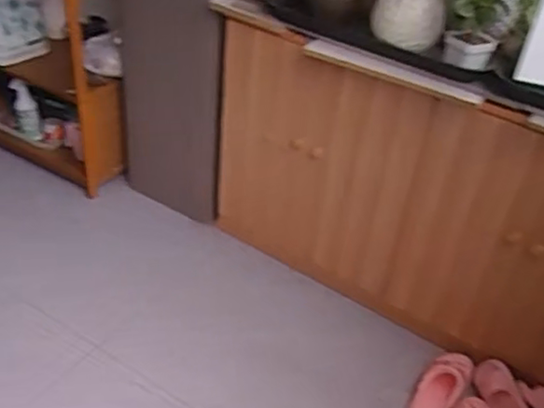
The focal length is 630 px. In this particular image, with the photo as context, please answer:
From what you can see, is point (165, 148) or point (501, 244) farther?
point (165, 148)

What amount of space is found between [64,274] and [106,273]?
4.62 inches

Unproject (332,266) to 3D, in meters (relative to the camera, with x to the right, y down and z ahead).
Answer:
(0.174, 0.181, 1.805)

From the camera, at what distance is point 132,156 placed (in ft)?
6.833

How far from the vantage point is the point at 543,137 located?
4.060 feet

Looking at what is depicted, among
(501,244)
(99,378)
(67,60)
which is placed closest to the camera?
(501,244)

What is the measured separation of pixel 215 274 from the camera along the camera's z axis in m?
1.849

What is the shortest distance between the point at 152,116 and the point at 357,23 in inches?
32.39

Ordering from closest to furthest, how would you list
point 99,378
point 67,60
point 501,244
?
point 501,244 < point 99,378 < point 67,60

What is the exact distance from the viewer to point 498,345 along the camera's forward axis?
5.058 ft

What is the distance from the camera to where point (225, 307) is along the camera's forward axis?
175.5 centimetres

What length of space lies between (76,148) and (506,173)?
1.357 meters

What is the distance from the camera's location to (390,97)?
1.399 m

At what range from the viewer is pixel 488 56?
129.4cm

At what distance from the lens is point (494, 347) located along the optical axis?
155.8cm

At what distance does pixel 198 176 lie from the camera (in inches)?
78.17

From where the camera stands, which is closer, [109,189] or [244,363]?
[244,363]

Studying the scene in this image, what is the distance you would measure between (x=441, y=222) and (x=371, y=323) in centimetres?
36.5

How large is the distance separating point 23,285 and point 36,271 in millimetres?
63

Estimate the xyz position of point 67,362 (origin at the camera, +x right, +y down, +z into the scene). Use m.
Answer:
(-0.519, 0.403, 1.572)

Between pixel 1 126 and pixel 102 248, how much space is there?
1.980 ft

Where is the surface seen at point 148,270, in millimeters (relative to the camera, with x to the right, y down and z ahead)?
(-363, 196, 1846)

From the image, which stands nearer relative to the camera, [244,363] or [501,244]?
[501,244]
